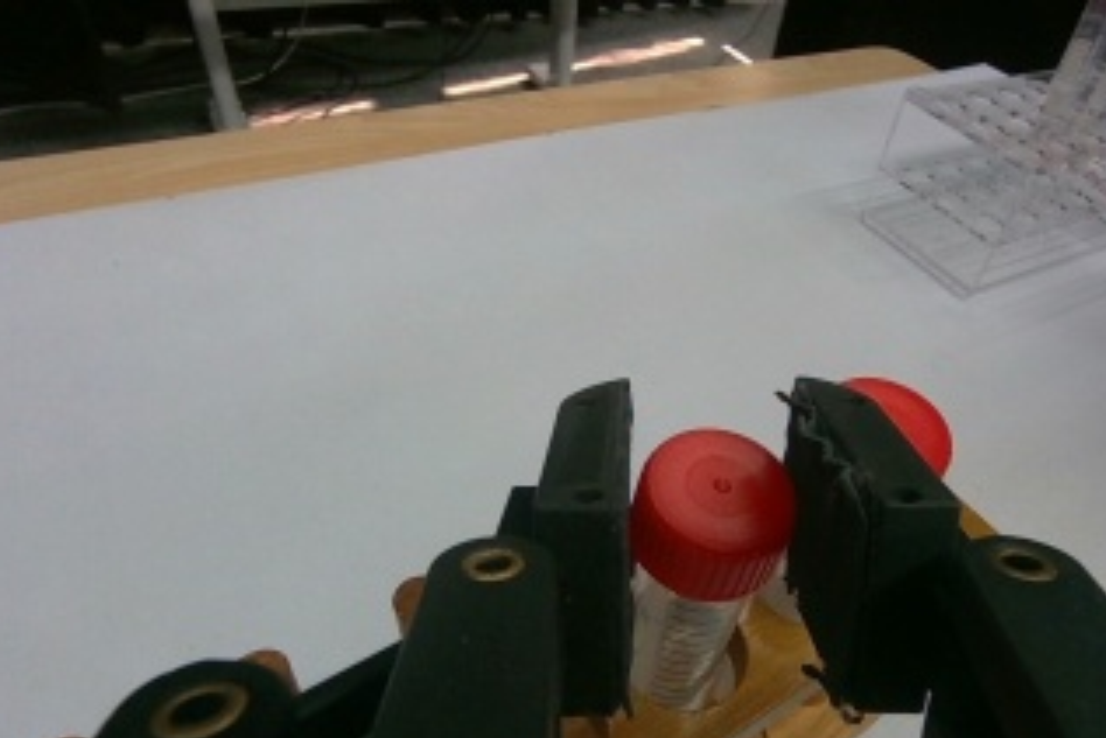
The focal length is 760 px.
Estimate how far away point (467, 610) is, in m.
0.06
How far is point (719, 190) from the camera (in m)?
0.42
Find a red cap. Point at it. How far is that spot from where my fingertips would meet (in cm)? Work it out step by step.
Where the fingertips would meet: at (705, 471), depth ≈ 11.4 cm
Red cap: at (715, 494), depth ≈ 9.2 cm
Ahead = object depth - fingertip depth = 9.2 - 11.4 = -2.2 cm
Right of the fingertips ≈ -0.1 cm
Down from the fingertips ≈ 0.1 cm
Distance = √(ahead² + right² + down²) = √((-2.2)² + (-0.1)² + 0.1²) = 2.2 cm
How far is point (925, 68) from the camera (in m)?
0.66
